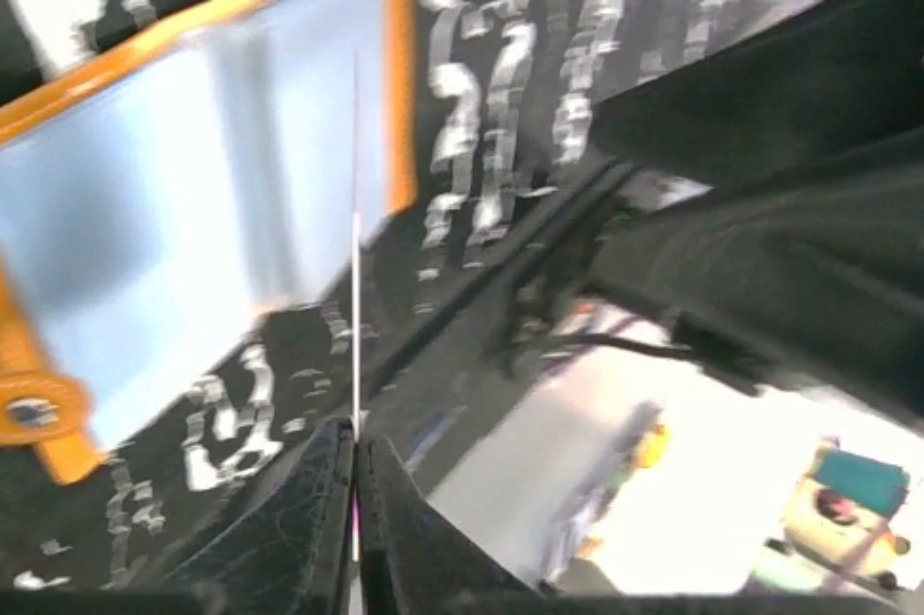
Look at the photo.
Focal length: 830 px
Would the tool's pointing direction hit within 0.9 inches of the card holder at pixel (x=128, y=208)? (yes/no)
No

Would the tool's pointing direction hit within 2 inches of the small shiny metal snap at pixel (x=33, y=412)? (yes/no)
No

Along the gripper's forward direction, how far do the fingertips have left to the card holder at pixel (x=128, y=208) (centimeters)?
Still 6.8 centimeters.

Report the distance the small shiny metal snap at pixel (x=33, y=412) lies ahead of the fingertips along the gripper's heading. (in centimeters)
It's 1.7 centimeters.

